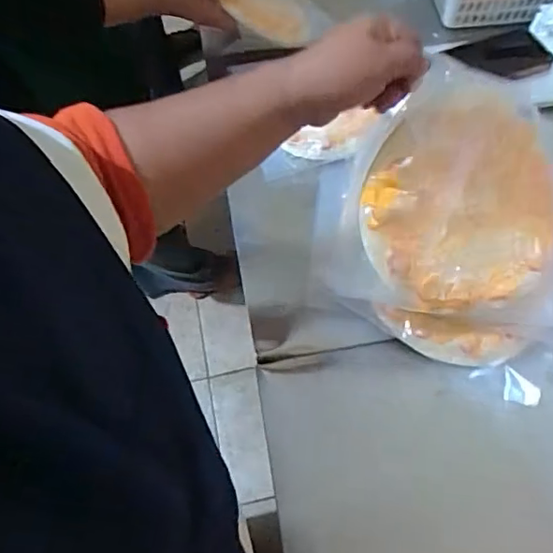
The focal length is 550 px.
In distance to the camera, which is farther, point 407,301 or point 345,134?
point 345,134

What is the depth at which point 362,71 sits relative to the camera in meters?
0.398

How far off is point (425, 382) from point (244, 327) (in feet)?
2.516

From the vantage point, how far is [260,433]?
120.9cm

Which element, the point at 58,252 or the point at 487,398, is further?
the point at 487,398

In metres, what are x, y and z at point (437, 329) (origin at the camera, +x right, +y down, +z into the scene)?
(0.158, 0.052, 0.532)

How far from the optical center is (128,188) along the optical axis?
41.2 cm

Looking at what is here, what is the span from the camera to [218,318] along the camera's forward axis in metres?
1.379

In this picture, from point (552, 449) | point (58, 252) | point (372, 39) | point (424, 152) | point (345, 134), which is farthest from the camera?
point (345, 134)

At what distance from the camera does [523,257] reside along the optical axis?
499 mm

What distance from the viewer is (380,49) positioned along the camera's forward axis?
0.396 meters

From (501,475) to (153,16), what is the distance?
0.699 m

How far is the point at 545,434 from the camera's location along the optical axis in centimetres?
59.2

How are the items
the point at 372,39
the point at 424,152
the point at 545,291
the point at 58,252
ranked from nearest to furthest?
1. the point at 58,252
2. the point at 372,39
3. the point at 424,152
4. the point at 545,291

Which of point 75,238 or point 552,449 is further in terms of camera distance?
point 552,449

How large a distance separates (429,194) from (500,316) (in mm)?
134

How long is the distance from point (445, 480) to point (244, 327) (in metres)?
0.793

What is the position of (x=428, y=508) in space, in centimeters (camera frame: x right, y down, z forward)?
(18.1, 27.6, 64.4)

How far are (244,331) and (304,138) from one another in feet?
2.530

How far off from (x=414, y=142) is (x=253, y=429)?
907mm

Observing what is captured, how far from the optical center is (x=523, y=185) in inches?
20.00

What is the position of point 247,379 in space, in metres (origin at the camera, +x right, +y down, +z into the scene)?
(-0.067, 0.244, 1.300)

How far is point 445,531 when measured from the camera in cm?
62.8
